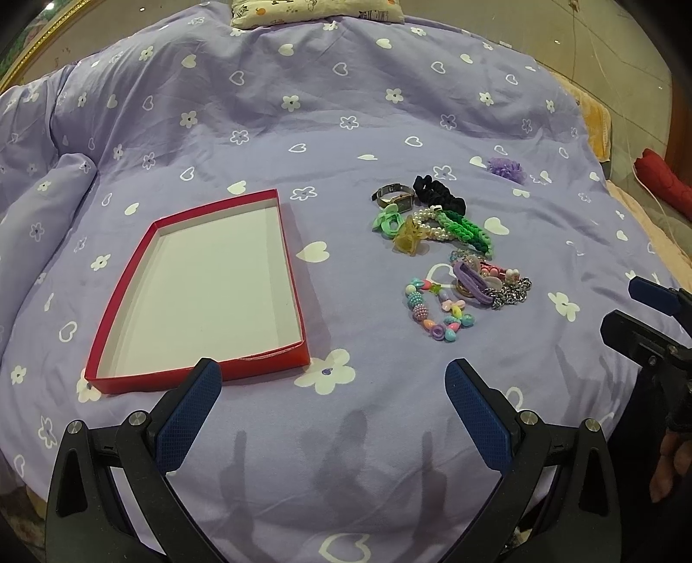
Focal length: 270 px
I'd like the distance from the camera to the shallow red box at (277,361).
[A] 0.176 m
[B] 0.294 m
[A] 0.176 m
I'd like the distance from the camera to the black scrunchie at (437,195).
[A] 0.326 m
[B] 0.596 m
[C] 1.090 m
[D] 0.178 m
[A] 0.326 m
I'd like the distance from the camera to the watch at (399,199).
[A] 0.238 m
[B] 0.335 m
[B] 0.335 m
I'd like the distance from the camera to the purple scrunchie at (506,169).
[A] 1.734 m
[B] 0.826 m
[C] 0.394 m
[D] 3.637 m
[C] 0.394 m
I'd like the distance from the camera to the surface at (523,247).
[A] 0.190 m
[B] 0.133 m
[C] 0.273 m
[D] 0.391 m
[C] 0.273 m
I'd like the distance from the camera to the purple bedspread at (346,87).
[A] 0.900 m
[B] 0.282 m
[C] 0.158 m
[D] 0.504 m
[D] 0.504 m
